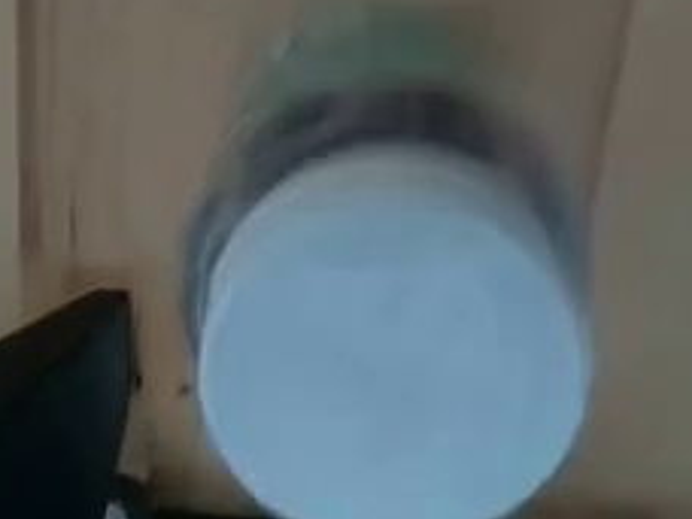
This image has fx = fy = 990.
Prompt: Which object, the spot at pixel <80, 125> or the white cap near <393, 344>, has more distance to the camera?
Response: the spot at pixel <80, 125>

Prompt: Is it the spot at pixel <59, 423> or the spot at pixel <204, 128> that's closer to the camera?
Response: the spot at pixel <59, 423>

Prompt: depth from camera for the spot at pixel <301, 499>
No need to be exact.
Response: ~134 mm

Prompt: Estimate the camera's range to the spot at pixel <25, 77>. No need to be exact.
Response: ~229 mm

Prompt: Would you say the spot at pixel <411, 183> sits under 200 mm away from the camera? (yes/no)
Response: yes

